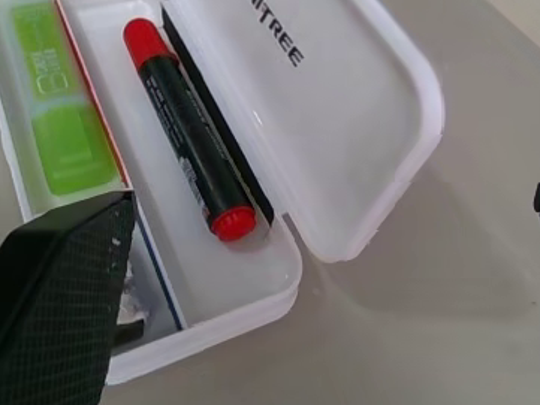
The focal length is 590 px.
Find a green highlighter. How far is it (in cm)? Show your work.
Pixel: (78, 162)
Endpoints: (31, 104), (86, 87)
Size in pixels = √((86 - 31)² + (104 - 87)²) = 58 px
True size ≈ 2.3 cm
Depth = focal length × true size / size in pixels = 590 × 2.3 / 58 = 23.4 cm
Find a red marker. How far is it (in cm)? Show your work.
Pixel: (214, 181)
Endpoints: (169, 138), (205, 119)
Size in pixels = √((205 - 169)² + (138 - 119)²) = 41 px
True size ≈ 1.6 cm
Depth = focal length × true size / size in pixels = 590 × 1.6 / 41 = 23.0 cm
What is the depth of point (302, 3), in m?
0.198
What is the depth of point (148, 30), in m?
0.275
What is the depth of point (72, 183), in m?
0.228
